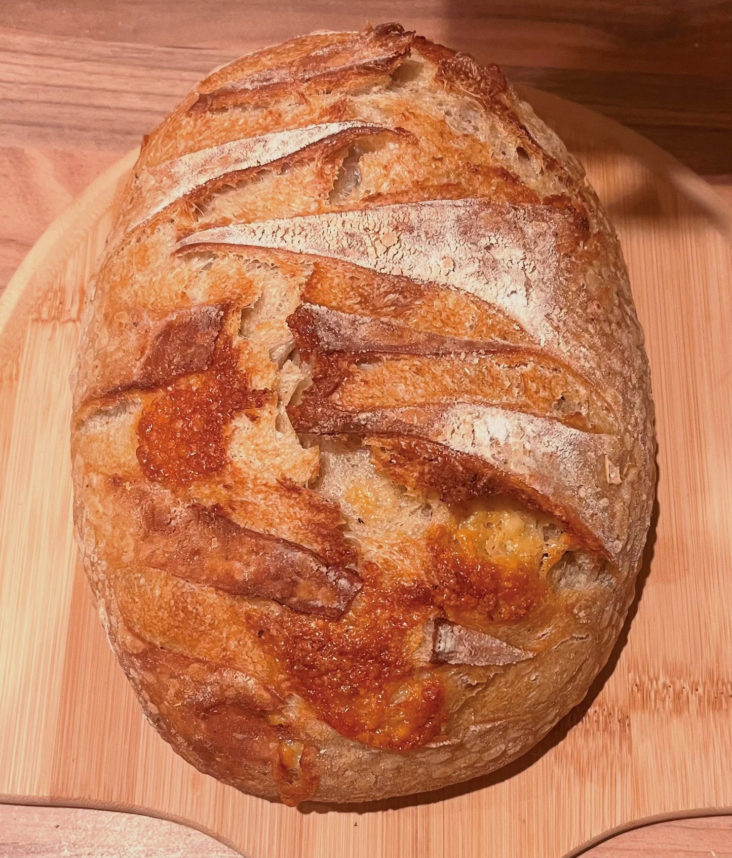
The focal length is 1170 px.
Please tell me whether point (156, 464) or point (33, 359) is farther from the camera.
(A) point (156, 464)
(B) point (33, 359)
B

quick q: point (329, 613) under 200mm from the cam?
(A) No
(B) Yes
A

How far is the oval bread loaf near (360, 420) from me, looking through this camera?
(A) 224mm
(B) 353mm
B

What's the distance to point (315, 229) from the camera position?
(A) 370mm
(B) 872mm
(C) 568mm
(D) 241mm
A

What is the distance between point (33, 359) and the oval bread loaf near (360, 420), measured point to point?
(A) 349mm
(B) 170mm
B

